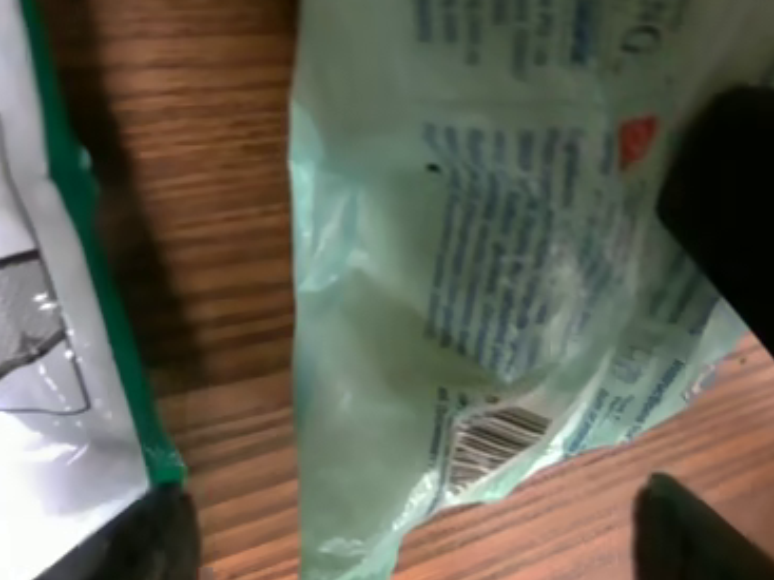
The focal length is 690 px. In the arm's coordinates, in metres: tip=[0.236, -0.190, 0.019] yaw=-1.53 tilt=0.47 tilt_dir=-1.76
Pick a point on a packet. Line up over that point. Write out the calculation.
Packet: at (534, 22)
Where the gripper would land: (411, 515)
Gap right in the picture ≈ 0.011 m
Gap up in the picture ≈ 0.066 m
Picture right, in the arm's axes = (cos(yaw), sin(yaw)) = (cos(-1.53), sin(-1.53)) = (0.041, -0.999)
Picture up, in the arm's axes = (-sin(yaw), cos(yaw)) = (0.999, 0.041)
Move = gap right × picture right + gap up × picture up = 0.011 × (0.041, -0.999) + 0.066 × (0.999, 0.041) = (0.066, -0.008) m
New position = tip + move = (0.236, -0.190) + (0.066, -0.008) = (0.302, -0.198) m
Distance to move = √(0.066² + (-0.008)²) = 0.066 m
Lined up already (within 0.02 m)? 0.066 ≥ 0.02, so no
